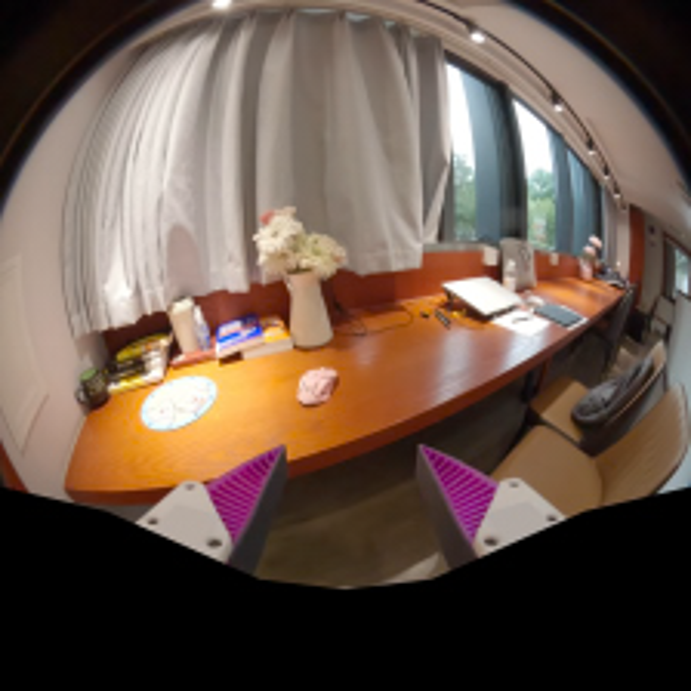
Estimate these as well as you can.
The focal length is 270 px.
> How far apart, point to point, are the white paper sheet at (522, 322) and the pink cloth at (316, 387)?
33 inches
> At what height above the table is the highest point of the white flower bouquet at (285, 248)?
14 inches
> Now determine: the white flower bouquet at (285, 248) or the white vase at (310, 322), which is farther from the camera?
the white vase
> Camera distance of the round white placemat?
22 inches
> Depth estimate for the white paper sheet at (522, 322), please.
35 inches
